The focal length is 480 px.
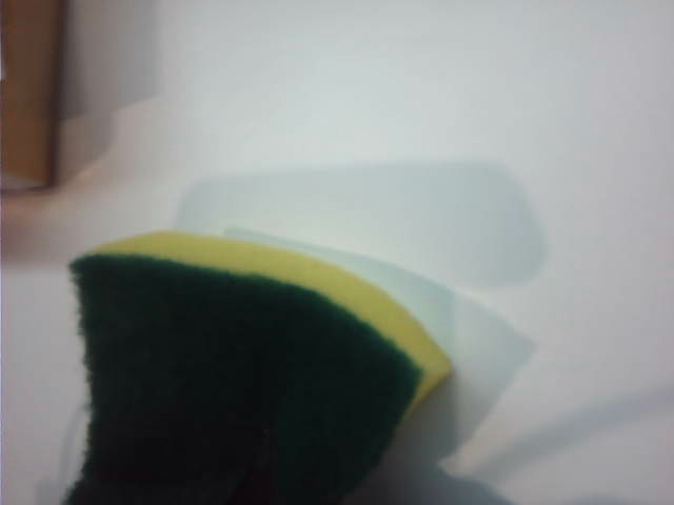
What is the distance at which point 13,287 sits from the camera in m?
0.15

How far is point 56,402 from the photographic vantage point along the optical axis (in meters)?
0.14

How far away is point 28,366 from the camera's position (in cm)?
14.2

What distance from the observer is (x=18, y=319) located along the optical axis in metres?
0.15

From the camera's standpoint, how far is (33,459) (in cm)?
14.0

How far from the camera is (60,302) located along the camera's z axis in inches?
5.46

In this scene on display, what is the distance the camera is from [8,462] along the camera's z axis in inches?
5.73

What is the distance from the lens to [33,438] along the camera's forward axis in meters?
0.14

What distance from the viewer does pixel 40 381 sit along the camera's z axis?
140 millimetres
